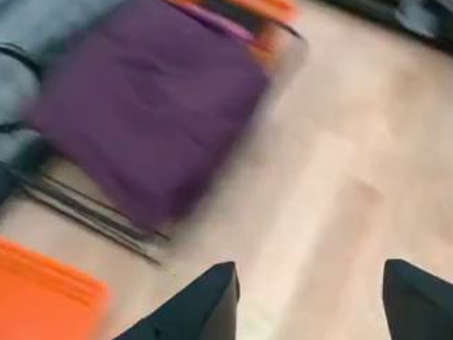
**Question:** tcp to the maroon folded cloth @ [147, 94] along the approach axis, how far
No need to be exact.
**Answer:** Looks like 0.36m.

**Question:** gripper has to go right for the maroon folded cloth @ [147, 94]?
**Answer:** No

